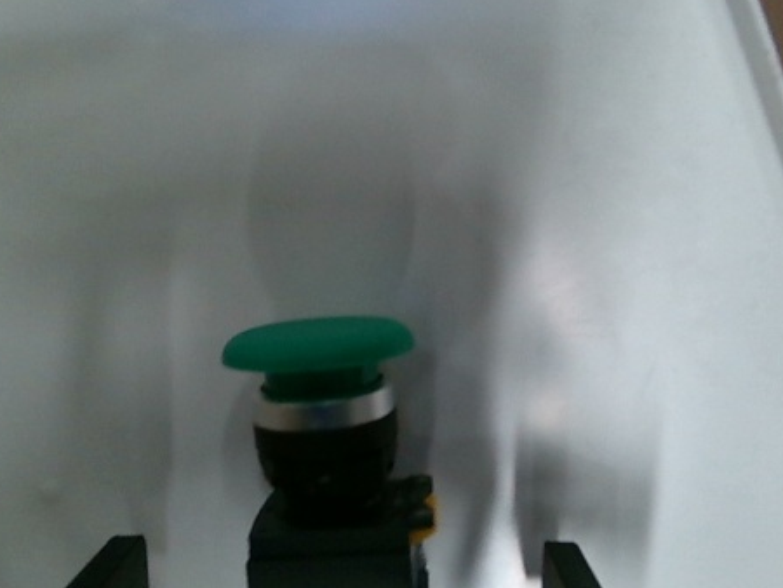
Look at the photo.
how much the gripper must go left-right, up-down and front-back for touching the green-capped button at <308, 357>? Looks like 0.6 centimetres left, 5.5 centimetres up and 2.7 centimetres back.
